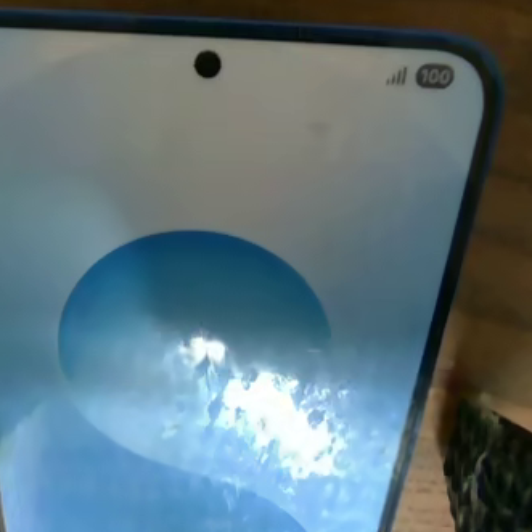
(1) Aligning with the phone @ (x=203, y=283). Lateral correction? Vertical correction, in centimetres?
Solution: Right: 0.0 centimetres and up: 3.4 centimetres
